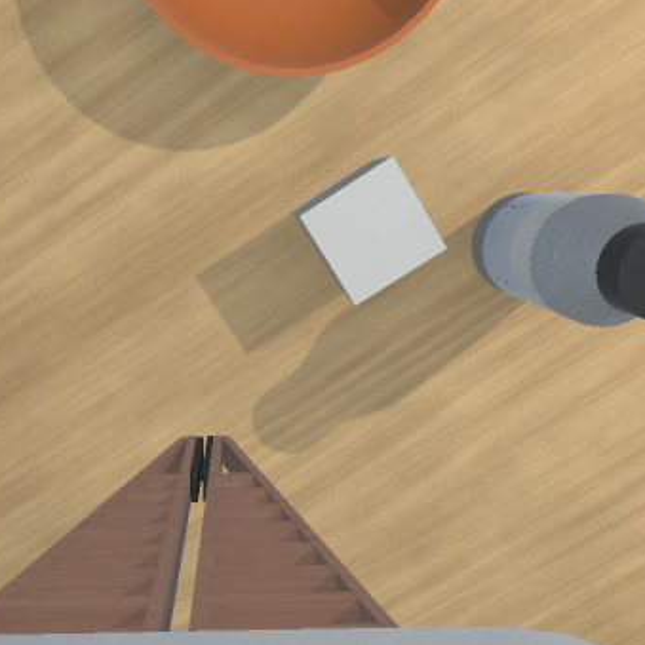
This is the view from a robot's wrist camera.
| the bottle sideways distance from gripper | Right 4.8 inches |
| the block sideways distance from gripper | Right 2.3 inches |
| point [579, 274] sideways distance from gripper | Right 4.8 inches |
| point [73, 185] sideways distance from gripper | Left 2.7 inches |
| fingers to the bottle forward along the gripper's pointing direction | 2.6 inches |
